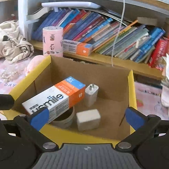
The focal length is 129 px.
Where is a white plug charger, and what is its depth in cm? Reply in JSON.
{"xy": [91, 94], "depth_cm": 34.1}
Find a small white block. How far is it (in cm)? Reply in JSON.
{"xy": [88, 119], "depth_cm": 28.0}
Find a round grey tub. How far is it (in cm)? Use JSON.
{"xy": [64, 118], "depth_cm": 29.2}
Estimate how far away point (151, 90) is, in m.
0.465
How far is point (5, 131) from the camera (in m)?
0.062
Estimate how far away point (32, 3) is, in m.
0.562
